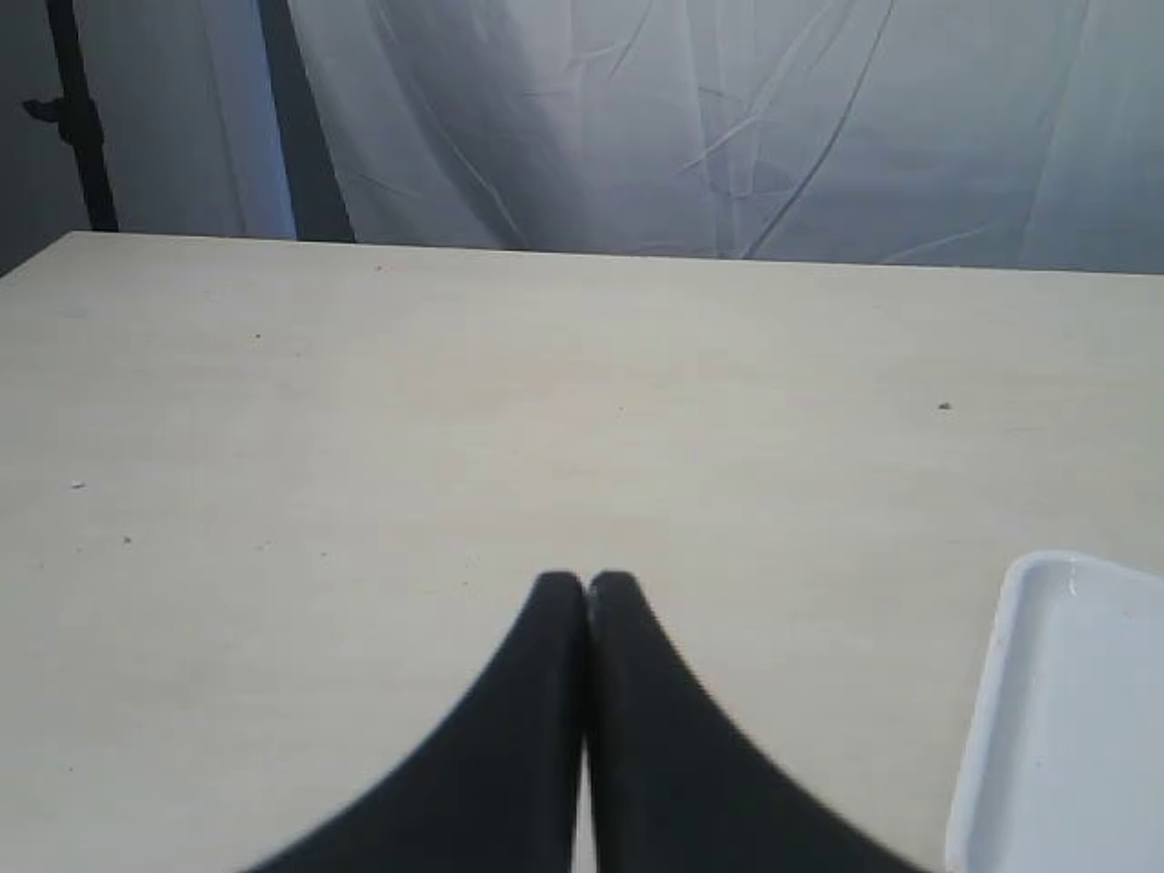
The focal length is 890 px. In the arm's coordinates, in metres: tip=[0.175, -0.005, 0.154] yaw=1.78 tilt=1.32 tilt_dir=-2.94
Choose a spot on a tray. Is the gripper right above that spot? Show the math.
Tray: at (1037, 730)
Where the gripper would land: below the image
Gap right in the image ≈ 0.164 m
Gap up in the image ≈ 0.111 m
Image right, in the arm's axes = (cos(yaw), sin(yaw)) = (cos(1.78), sin(1.78)) = (-0.208, 0.978)
Image up, in the arm's axes = (-sin(yaw), cos(yaw)) = (-0.978, -0.208)
Move = gap right × image right + gap up × image up = 0.164 × (-0.208, 0.978) + 0.111 × (-0.978, -0.208) = (-0.143, 0.137) m
Target = tip + move = (0.175, -0.005) + (-0.143, 0.137) = (0.032, 0.132) m
Length of the move = √((-0.143)² + 0.137²) = 0.198 m
Lined up (within 0.02 m)? 0.198 ≥ 0.02, so no
